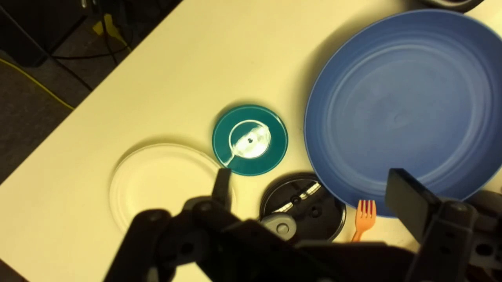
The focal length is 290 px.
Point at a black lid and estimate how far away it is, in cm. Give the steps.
Location: (297, 196)
Endpoints: (269, 187), (341, 228)
Size in pixels = √((341 − 269)² + (228 − 187)²) = 83 px
Real size ≈ 12.2 cm
Distance = focal length × real size / size in pixels = 290 × 12.2 / 83 = 42.6 cm
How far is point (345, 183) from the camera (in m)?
0.39
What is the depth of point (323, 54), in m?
0.35
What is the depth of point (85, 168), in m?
0.41
